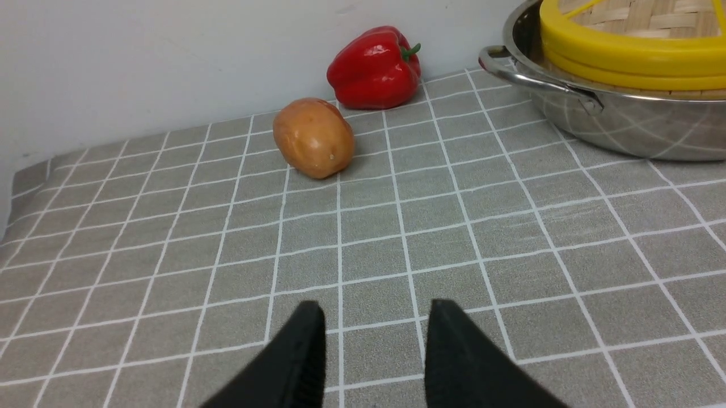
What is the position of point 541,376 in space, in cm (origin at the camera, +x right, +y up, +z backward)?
(8.8, -8.3, -25.8)

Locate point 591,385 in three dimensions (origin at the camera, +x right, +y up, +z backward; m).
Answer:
(0.110, -0.085, -0.250)

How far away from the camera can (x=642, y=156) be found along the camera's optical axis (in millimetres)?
351

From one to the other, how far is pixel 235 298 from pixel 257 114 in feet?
0.883

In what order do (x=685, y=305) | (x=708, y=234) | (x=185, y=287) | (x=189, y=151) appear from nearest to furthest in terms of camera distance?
(x=685, y=305) < (x=708, y=234) < (x=185, y=287) < (x=189, y=151)

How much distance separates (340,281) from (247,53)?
0.946ft

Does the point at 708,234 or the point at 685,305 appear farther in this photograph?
the point at 708,234

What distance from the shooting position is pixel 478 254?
32.8cm

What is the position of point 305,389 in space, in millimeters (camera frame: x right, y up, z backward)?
(-10, -31, -88)

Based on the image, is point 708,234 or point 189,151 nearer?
point 708,234

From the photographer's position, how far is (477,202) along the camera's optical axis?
0.369m

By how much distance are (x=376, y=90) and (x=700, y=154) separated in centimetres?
26.4

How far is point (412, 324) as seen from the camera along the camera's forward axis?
11.63 inches

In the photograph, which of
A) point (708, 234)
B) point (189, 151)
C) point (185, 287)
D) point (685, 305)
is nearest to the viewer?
point (685, 305)

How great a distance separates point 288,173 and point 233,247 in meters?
0.092

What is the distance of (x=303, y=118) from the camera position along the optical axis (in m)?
0.401

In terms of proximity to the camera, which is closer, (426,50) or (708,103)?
(708,103)

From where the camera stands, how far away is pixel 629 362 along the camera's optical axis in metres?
0.255

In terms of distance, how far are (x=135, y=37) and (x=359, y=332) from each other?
372 mm

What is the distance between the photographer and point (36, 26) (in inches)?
18.65

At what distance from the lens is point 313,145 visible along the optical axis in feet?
1.290

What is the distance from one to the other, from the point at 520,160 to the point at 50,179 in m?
0.451

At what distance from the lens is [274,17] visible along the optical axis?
490mm
